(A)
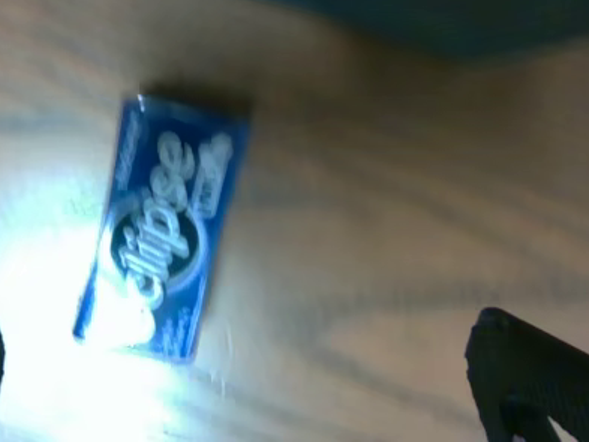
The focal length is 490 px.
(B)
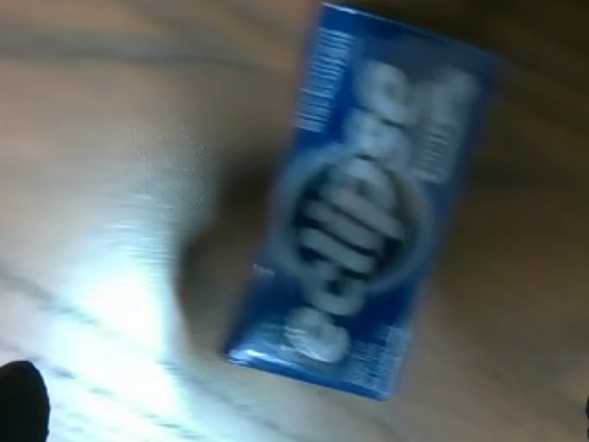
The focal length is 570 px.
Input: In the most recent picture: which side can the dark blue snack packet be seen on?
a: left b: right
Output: b
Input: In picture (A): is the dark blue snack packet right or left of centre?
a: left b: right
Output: a
